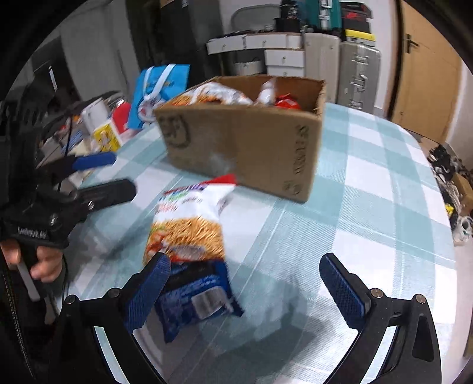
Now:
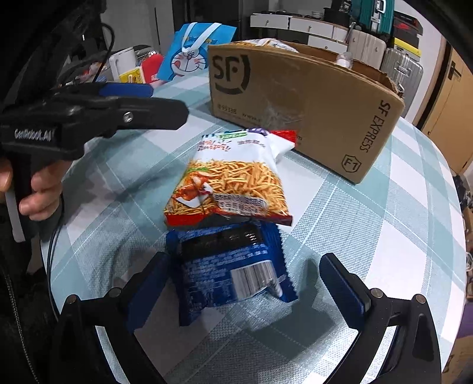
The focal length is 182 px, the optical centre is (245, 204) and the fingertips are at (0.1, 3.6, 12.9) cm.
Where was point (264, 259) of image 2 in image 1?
[214, 286]
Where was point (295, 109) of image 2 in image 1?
[232, 153]
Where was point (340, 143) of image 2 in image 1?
[276, 172]
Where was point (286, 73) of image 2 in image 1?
[215, 125]
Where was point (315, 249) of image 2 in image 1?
[264, 272]
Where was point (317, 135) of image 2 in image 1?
[256, 170]
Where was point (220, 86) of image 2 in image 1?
[171, 143]
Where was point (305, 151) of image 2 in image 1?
[253, 184]
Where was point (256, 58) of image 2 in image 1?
[189, 116]
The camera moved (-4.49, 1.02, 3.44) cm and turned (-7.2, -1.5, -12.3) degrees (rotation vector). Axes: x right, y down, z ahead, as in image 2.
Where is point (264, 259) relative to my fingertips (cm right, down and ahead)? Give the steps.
In image 1: (214, 286)
Lens distortion: too large to triangulate
Depth ≈ 10.6 cm
Right of the camera ≈ 1.2 cm
Down from the camera ≈ 3.4 cm
From the fingertips = (right, down, depth) − fingertips = (1.2, 3.4, 10.6) − (0.1, 3.6, 12.9) = (1.1, -0.2, -2.3) cm
Would closing now pinch that exact spot? yes
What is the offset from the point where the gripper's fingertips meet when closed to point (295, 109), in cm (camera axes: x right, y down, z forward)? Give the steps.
In image 1: (232, 153)
Lens distortion: too large to triangulate
Depth ≈ 16.0 cm
Right of the camera ≈ 5.1 cm
Down from the camera ≈ -9.5 cm
From the fingertips = (right, down, depth) − fingertips = (5.1, -9.5, 16.0) − (0.1, 3.6, 12.9) = (5.0, -13.1, 3.1) cm
Would closing now pinch that exact spot? no
